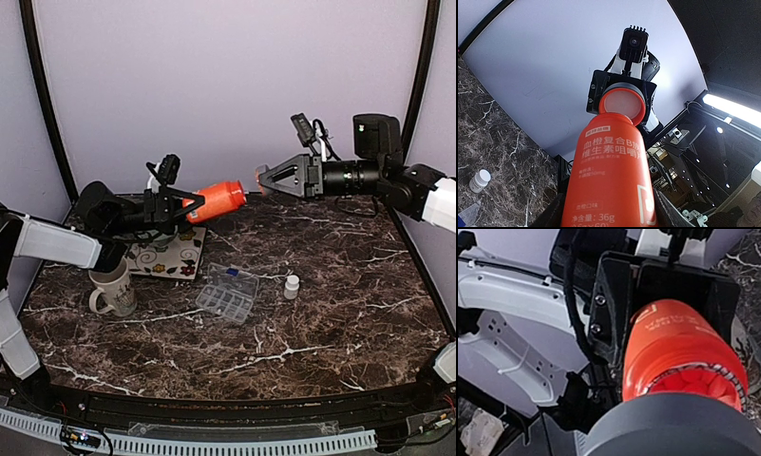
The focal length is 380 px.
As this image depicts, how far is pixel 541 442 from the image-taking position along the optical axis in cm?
85.9

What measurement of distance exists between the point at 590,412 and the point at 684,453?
61.0 cm

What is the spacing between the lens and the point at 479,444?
103.1cm

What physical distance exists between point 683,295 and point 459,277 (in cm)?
28.1

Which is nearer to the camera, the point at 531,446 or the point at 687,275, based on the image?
the point at 687,275

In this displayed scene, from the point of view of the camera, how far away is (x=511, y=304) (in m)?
0.42

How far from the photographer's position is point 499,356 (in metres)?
0.54

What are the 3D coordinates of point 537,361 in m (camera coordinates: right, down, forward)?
(-0.112, 0.030, 0.582)

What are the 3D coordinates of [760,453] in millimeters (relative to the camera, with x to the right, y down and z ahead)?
(33, 26, 78)

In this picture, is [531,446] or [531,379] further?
[531,446]

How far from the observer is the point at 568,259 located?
32.9 centimetres

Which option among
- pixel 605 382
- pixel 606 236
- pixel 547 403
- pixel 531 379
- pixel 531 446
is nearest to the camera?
pixel 606 236

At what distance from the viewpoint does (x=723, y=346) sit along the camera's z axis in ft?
0.46

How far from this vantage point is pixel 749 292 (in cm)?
62.7

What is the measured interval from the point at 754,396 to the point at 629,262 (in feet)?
1.16

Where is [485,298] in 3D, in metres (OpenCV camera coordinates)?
(-0.145, -0.047, 0.424)

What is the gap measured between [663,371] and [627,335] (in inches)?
2.85

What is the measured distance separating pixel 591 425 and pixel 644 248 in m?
0.46

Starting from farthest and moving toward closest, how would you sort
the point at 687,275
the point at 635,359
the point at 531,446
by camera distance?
the point at 531,446 → the point at 687,275 → the point at 635,359

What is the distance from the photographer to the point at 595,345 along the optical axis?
258mm

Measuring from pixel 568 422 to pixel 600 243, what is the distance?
388 mm

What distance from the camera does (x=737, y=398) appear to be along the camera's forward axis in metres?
0.13
